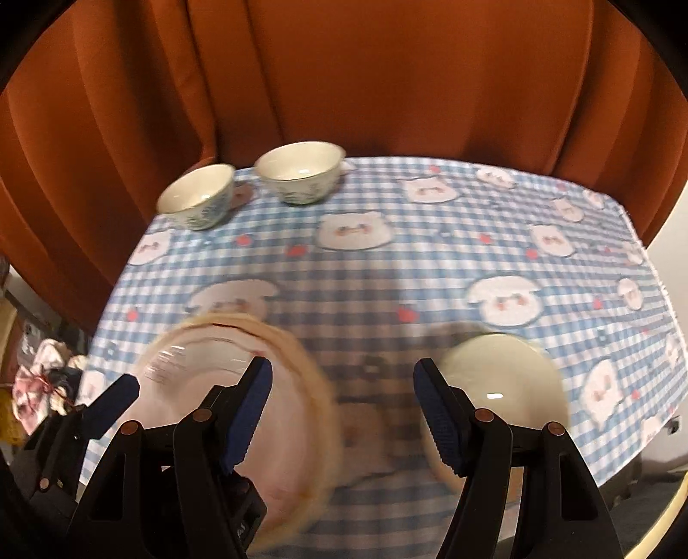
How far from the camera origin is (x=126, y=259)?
52.9 cm

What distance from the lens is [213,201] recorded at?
0.984 ft

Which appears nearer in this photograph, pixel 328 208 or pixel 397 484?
pixel 397 484

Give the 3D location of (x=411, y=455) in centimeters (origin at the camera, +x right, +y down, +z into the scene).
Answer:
(5.9, 13.6, 19.0)

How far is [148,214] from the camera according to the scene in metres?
0.450

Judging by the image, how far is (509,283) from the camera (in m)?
0.288

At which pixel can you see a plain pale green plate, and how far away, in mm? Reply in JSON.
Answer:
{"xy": [503, 379], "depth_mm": 178}

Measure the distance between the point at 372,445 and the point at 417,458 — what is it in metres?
0.041

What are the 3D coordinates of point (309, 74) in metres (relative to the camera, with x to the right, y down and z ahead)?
(-0.052, -0.353, 0.312)

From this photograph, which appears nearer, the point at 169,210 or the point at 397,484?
the point at 397,484

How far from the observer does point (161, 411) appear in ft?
0.597

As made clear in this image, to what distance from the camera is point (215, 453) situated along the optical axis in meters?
0.062

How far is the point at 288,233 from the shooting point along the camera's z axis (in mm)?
345

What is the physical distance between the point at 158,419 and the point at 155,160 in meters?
0.499

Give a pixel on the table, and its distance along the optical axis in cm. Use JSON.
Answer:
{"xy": [430, 267], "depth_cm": 30.4}

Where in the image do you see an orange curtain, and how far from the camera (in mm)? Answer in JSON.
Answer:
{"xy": [387, 78], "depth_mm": 322}

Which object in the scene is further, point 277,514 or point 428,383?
point 277,514

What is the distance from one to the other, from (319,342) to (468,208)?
0.314m

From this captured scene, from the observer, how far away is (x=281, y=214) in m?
0.369

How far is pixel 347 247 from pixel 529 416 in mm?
273
